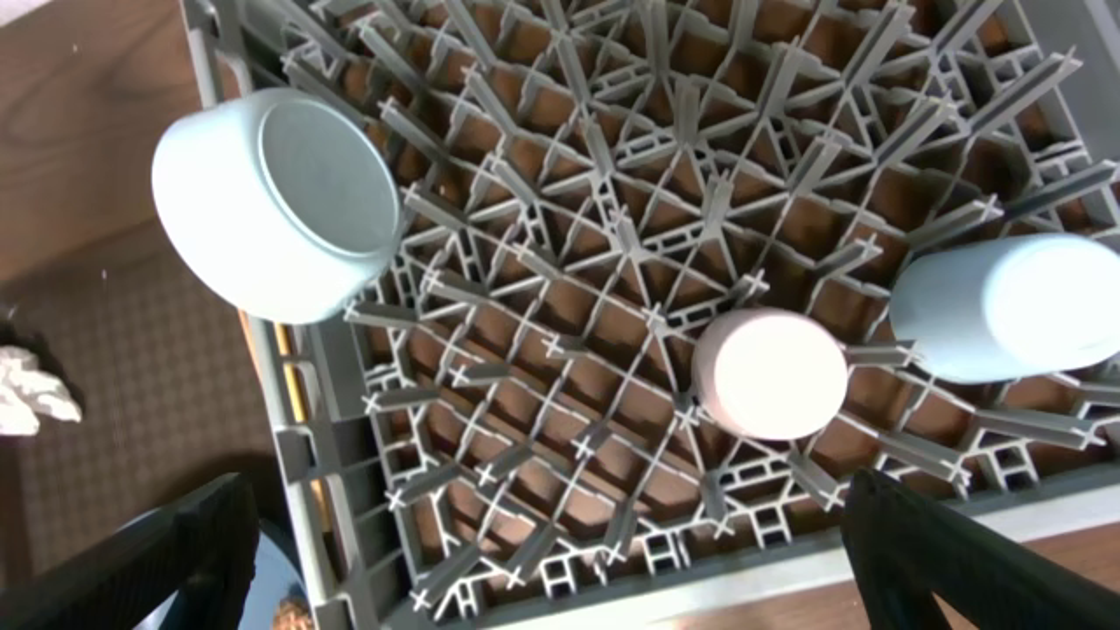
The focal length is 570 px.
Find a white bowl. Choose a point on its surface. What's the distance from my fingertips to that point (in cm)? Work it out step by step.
Where the fingertips would meet: pixel (553, 520), depth ~ 9.5 cm
White bowl: pixel (273, 189), depth ~ 24.2 cm
Ahead = object depth - fingertip depth = 24.2 - 9.5 = 14.7 cm
Right of the fingertips ~ -12.0 cm
Down from the fingertips ~ -8.7 cm
Straight-line distance = sqrt(ahead**2 + right**2 + down**2) = sqrt(14.7**2 + (-12.0)**2 + (-8.7)**2) = 20.9 cm
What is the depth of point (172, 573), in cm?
6.9
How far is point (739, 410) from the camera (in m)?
0.261
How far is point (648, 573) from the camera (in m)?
0.352
